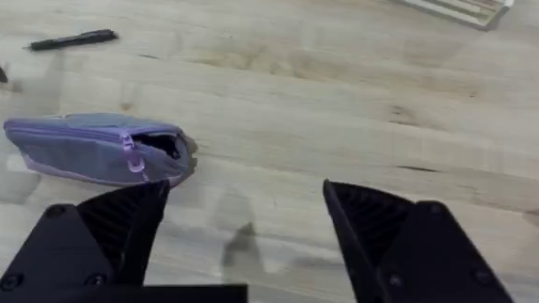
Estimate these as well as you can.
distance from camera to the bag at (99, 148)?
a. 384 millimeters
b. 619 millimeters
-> a.
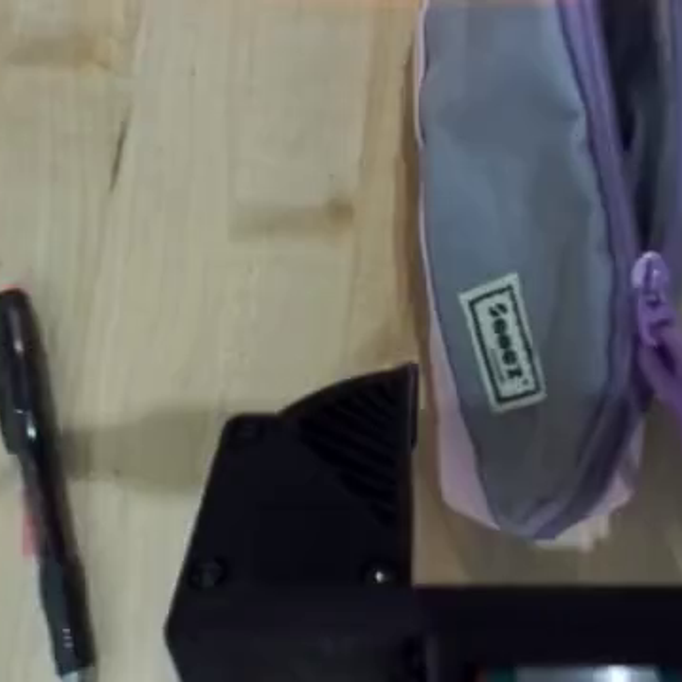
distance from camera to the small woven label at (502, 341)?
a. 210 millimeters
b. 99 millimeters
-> a.
